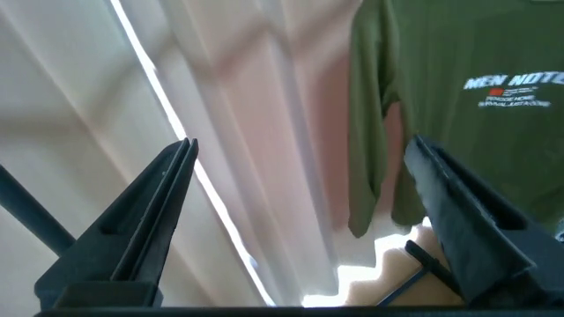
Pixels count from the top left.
measured depth of the spot at pixel column 106, row 300 (centimeters) = 7.6
real distance the spot at pixel column 51, row 64 to the spot at pixel column 523, row 250 (centimeters) = 48.7
lens-to-spot at pixel column 487, row 229 distance (centimeters) = 9.9
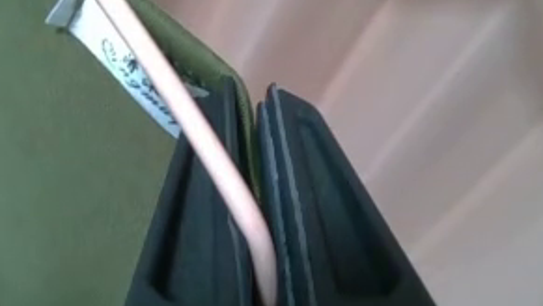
measured depth of the spot at pixel column 394, row 51 (centimeters) = 61.5
real distance the spot at pixel column 439, row 262 to the spot at pixel column 394, row 51 (centimeters) = 26.5
lens-to-spot at pixel column 439, row 262 distance (centimeters) = 73.0
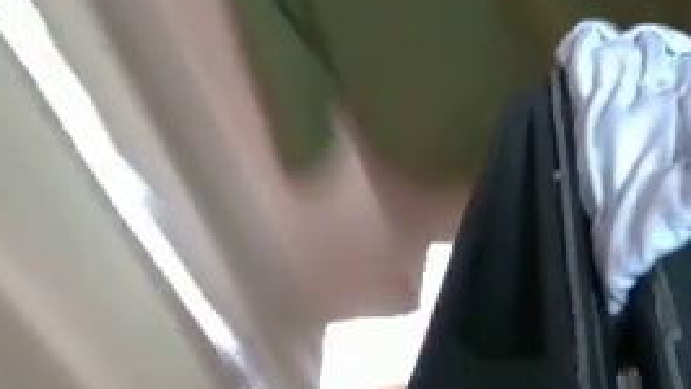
measured depth of the spot at pixel column 248, row 177 (centimeters) = 86.4
real distance the spot at pixel column 138, row 24 to the spot at pixel column 248, row 177 (centimeters) = 20.2
lens-to-spot at pixel column 9, row 193 distance (centimeters) = 74.8
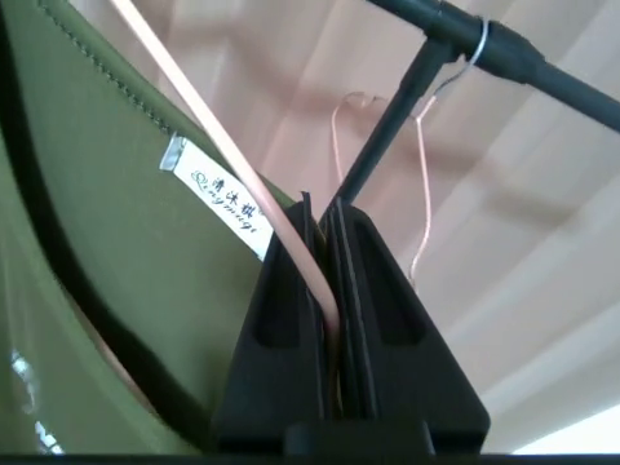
measured depth of the spot at pixel column 531, row 434 (centimeters) = 104.9
real distance the spot at pixel column 521, row 242 to the spot at pixel column 341, row 128 (centimeters) = 40.1
lens-to-spot at pixel column 517, row 169 distance (centimeters) = 65.3
